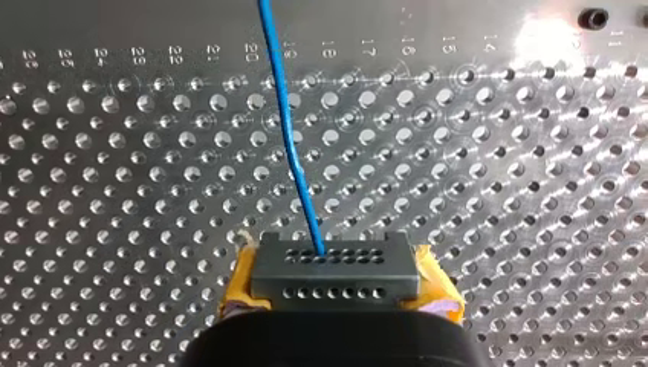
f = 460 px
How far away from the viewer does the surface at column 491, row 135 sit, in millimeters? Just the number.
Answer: 245
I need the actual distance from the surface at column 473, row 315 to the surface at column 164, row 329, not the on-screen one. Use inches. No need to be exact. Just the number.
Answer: 8
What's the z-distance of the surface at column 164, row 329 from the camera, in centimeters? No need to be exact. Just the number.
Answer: 30
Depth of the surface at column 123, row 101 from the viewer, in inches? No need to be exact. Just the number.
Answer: 10
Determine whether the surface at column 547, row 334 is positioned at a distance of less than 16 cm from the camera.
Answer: No.
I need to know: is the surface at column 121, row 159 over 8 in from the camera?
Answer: Yes.
